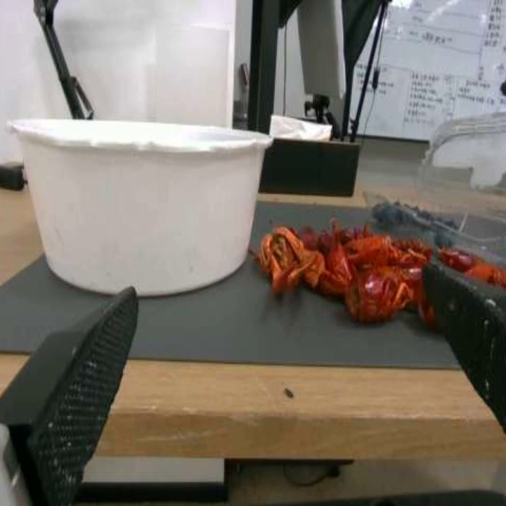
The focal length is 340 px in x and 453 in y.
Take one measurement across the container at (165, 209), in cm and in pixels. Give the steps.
Physical size ≈ 17.8 cm
Opposite edges: (33, 202), (253, 215)
Size in the image = √((253 - 33)² + (215 - 202)²) = 220 px
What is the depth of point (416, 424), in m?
0.18
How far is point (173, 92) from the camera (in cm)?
73.2
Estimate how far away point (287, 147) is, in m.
0.63
